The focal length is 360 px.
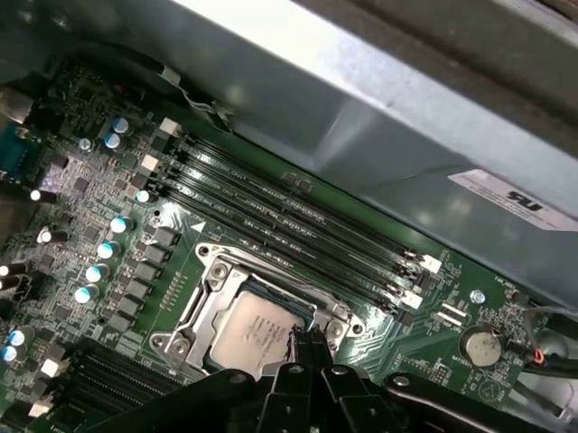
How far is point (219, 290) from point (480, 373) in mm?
153

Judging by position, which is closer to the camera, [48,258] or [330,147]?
[330,147]

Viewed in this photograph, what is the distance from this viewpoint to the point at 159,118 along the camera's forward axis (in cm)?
19.1

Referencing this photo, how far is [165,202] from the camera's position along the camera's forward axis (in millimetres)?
192

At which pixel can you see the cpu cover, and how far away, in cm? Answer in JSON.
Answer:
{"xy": [200, 311], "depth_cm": 19.0}

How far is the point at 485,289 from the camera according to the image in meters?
0.199

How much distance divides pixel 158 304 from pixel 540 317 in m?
0.213

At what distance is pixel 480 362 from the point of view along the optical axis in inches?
7.62

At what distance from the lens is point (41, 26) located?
13.4cm

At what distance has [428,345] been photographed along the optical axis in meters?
0.199

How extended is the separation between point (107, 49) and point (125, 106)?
57mm

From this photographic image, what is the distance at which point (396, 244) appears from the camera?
19.3 cm

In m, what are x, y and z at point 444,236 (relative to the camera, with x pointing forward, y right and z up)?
(0.184, 0.081, -0.007)

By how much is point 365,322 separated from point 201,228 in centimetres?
10.3

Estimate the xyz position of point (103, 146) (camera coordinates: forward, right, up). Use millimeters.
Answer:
(190, -98, 41)

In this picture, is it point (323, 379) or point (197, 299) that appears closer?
point (323, 379)

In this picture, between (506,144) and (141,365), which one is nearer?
(506,144)

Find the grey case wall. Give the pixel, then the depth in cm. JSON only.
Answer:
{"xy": [362, 98], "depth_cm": 4.5}

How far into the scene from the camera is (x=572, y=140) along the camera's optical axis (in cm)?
4.5
